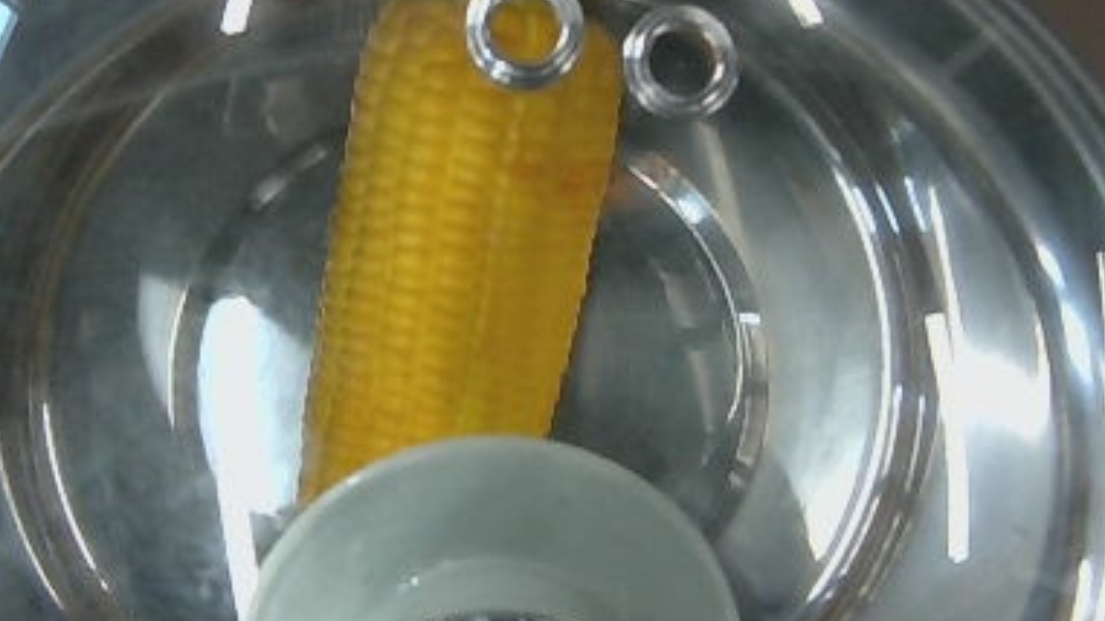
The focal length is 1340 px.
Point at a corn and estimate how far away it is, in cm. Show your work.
Pixel: (471, 184)
Opposite edges: (330, 237), (585, 279)
Apparent span = √((585 − 330)² + (279 − 237)²) = 258 px
Actual span ≈ 4.9 cm
Depth = focal length × actual span ÷ apparent span = 1340 × 4.9 ÷ 258 = 25.4 cm
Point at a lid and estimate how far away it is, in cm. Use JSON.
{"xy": [888, 323], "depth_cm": 27.5}
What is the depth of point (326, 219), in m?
0.289
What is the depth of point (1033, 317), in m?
0.221
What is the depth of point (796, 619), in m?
0.288
